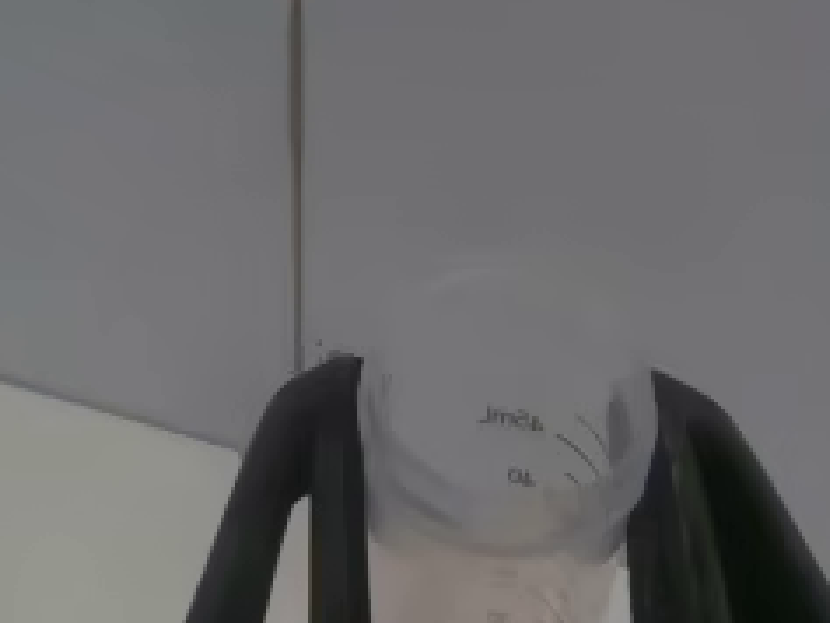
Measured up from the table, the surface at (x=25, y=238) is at 9.1 cm.
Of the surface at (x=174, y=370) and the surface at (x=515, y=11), the surface at (x=174, y=370) is lower.
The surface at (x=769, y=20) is 21.6 cm above the table.
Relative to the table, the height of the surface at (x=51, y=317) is 5.4 cm.
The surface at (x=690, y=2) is 21.8 cm above the table.
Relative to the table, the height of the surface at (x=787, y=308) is 12.7 cm.
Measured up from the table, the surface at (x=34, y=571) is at 0.0 cm.
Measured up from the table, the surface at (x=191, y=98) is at 16.3 cm.
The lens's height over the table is 31.0 cm.
